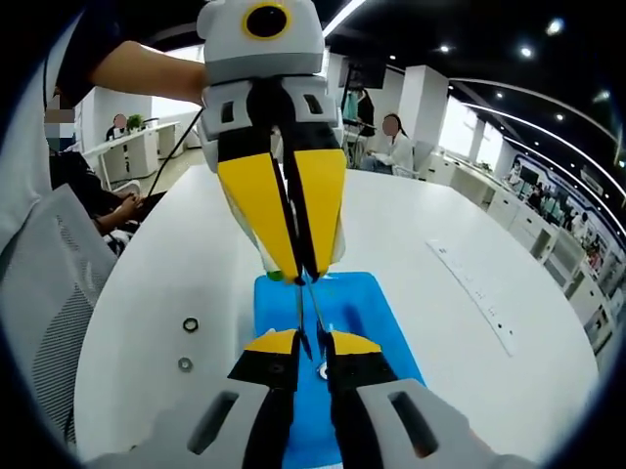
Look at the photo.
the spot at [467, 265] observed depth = 0.34 m
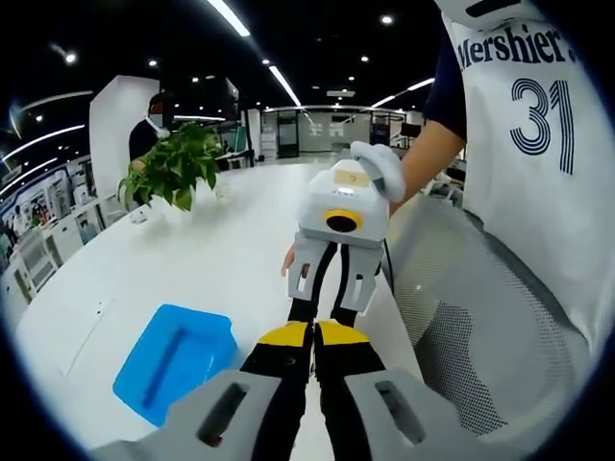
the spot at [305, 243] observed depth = 0.19 m
